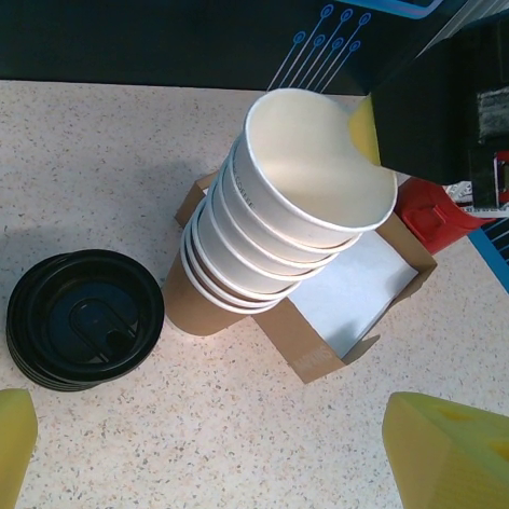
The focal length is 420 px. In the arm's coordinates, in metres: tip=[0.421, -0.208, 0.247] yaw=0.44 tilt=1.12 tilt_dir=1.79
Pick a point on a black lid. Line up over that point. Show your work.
Black lid: pixel (86, 310)
Where the gripper would land: (64, 495)
Gap right in the picture: about -0.012 m (measured in the arm's xy plane; from this camera angle, the point appears right of the landing spot)
Gap up in the picture: about 0.105 m
Picture right, in the arm's axes = (cos(yaw), sin(yaw)) = (cos(0.44), sin(0.44)) = (0.905, 0.426)
Picture up, in the arm's axes = (-sin(yaw), cos(yaw)) = (-0.426, 0.905)
Move = gap right * picture right + gap up * picture up = -0.012 * (0.905, 0.426) + 0.105 * (-0.426, 0.905) = (-0.056, 0.090) m
Target = tip + move = (0.421, -0.208) + (-0.056, 0.090) = (0.365, -0.118) m
Distance to move = sqrt((-0.056)^2 + 0.090^2) = 0.106 m
Lined up before moving (within 0.02 m)? 0.106 >= 0.02, so no
